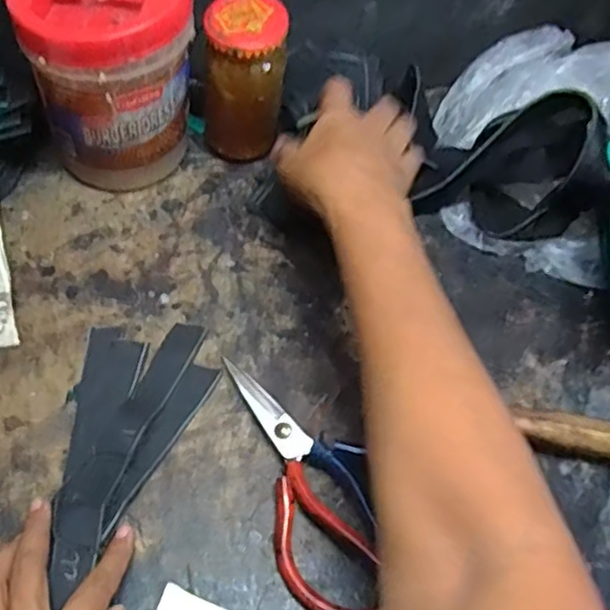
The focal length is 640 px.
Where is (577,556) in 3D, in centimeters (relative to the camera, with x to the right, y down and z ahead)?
(11.0, 10.4, 27.0)

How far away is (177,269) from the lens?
487 mm

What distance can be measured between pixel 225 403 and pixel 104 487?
0.10 m

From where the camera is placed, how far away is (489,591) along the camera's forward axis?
0.827ft

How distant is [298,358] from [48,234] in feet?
0.72

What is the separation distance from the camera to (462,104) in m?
0.59

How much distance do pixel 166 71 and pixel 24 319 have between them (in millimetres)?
200

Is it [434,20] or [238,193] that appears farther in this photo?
[434,20]

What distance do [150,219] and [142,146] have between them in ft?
0.18

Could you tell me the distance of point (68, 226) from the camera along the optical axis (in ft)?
1.64

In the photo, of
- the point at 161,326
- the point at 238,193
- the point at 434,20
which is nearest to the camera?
the point at 161,326

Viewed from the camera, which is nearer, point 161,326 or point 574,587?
point 574,587

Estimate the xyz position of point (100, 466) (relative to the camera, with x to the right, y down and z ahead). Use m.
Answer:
(-0.127, 0.100, 0.376)

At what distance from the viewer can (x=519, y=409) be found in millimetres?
435

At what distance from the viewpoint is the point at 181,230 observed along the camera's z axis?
510 millimetres

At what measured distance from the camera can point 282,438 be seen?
0.41m

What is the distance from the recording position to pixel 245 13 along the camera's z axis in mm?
481

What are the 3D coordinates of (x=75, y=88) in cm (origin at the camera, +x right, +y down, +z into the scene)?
(-15.7, -14.4, 43.8)

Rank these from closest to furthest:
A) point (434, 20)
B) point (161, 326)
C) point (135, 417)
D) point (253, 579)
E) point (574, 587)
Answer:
point (574, 587)
point (253, 579)
point (135, 417)
point (161, 326)
point (434, 20)

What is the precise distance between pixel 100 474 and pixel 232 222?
23.1 cm

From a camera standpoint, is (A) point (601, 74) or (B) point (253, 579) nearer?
(B) point (253, 579)

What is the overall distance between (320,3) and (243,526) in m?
0.43

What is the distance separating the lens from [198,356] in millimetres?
447
